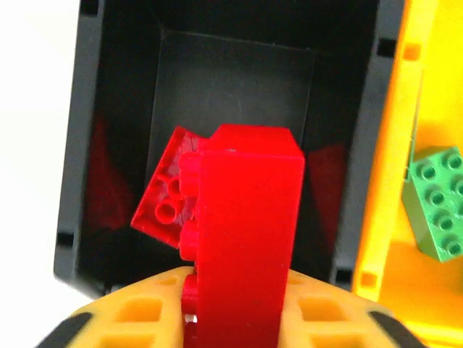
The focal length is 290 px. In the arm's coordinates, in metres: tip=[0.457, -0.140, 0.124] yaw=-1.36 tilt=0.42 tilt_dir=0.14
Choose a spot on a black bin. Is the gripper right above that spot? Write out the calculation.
Black bin: pixel (76, 145)
Spot straight below the gripper: (229, 282)
Gap right in the picture ≈ -0.059 m
Gap up in the picture ≈ 0.046 m
Picture right, in the arm's axes = (cos(yaw), sin(yaw)) = (cos(-1.36), sin(-1.36)) = (0.209, -0.978)
Picture up, in the arm's axes = (-sin(yaw), cos(yaw)) = (0.978, 0.209)
Move = gap right * picture right + gap up * picture up = -0.059 * (0.209, -0.978) + 0.046 * (0.978, 0.209) = (0.033, 0.067) m
New position = tip + move = (0.457, -0.140) + (0.033, 0.067) = (0.490, -0.073) m
Length of the move = sqrt(0.033^2 + 0.067^2) = 0.075 m
Lined up (within 0.02 m)? 0.075 >= 0.02, so no
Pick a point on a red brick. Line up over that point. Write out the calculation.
Red brick: pixel (249, 218)
Spot straight below the gripper: (229, 282)
Gap right in the picture ≈ 0.003 m
Gap up in the picture ≈ 0.028 m
Picture right, in the arm's axes = (cos(yaw), sin(yaw)) = (cos(-1.36), sin(-1.36)) = (0.209, -0.978)
Picture up, in the arm's axes = (-sin(yaw), cos(yaw)) = (0.978, 0.209)
Move = gap right * picture right + gap up * picture up = 0.003 * (0.209, -0.978) + 0.028 * (0.978, 0.209) = (0.028, 0.003) m
New position = tip + move = (0.457, -0.140) + (0.028, 0.003) = (0.485, -0.137) m
Length of the move = sqrt(0.028^2 + 0.003^2) = 0.028 m
Lined up before moving (within 0.02 m)? 0.028 >= 0.02, so no
